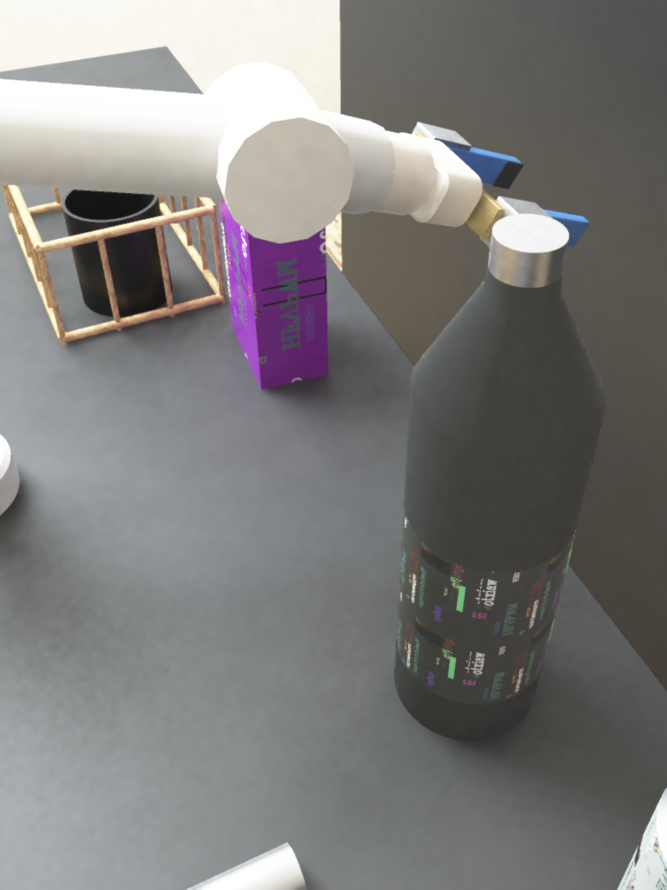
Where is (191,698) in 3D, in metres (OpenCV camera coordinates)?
(-0.087, 0.155, 0.570)

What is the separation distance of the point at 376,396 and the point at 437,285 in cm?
66.0

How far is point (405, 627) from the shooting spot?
51.7 cm

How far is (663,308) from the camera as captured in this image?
0.920 meters

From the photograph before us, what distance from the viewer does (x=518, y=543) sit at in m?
0.428

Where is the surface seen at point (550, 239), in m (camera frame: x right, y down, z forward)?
(0.085, -0.080, 0.363)

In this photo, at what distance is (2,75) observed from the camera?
1.305 meters

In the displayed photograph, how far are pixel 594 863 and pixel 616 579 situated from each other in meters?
0.684

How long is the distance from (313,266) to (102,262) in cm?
20.1

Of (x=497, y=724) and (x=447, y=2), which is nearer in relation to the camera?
(x=497, y=724)

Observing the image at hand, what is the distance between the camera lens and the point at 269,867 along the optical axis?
468 mm

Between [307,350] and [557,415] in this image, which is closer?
[557,415]

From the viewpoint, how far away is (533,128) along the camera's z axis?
1046 mm

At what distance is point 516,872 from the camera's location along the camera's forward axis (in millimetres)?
491

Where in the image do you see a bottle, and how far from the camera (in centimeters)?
(494,488), 40.4 centimeters

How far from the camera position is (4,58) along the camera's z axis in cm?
251.6

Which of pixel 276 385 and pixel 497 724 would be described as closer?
pixel 497 724

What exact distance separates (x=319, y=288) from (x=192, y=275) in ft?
0.738
